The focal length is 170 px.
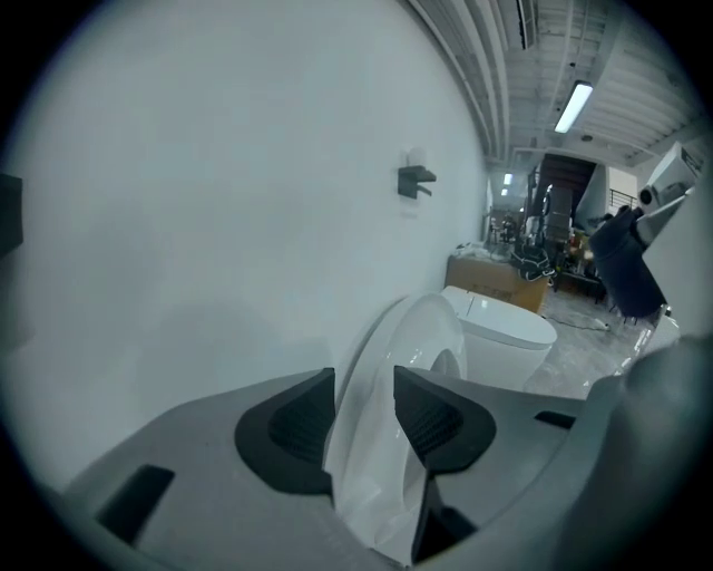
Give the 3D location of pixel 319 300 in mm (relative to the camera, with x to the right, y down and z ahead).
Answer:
(-112, 38, 433)

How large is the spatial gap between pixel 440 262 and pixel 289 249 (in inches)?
43.91

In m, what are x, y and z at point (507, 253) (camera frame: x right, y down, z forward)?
(1.225, -0.273, 1.149)

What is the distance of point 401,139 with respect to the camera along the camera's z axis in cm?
53.3

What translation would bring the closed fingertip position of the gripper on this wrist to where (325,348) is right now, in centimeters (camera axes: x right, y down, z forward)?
(-11.8, 13.7, 37.9)

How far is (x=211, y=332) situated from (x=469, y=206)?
7.672 feet

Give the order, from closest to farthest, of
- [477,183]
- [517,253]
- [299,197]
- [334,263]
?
[299,197]
[334,263]
[517,253]
[477,183]

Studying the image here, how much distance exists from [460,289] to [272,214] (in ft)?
3.63

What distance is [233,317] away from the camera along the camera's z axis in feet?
0.91

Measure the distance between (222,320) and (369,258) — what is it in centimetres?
43.6

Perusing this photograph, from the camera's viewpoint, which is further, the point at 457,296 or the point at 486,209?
the point at 486,209

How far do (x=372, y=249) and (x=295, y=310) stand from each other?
1.030ft

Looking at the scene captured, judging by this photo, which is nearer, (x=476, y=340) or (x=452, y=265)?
(x=476, y=340)

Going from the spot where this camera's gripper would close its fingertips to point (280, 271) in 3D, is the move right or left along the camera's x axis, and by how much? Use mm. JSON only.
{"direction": "left", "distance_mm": 181}

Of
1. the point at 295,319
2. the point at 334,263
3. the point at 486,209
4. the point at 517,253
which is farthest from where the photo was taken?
the point at 486,209

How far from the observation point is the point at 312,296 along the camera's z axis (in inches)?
16.29

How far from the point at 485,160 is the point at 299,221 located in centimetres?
442.5

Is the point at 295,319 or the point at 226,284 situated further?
the point at 295,319

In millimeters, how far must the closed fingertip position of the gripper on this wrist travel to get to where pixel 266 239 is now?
309

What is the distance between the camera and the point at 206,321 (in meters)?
0.24

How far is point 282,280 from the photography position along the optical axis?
344 mm

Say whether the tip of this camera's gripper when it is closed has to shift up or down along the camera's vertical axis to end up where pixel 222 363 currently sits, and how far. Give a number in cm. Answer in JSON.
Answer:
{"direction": "down", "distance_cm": 10.3}

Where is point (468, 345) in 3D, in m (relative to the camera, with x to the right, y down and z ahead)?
(0.522, 0.291, 0.724)

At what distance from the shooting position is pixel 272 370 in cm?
36.0

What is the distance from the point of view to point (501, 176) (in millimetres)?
2974

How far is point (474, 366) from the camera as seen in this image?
73.3 cm

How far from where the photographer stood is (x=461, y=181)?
4.175ft
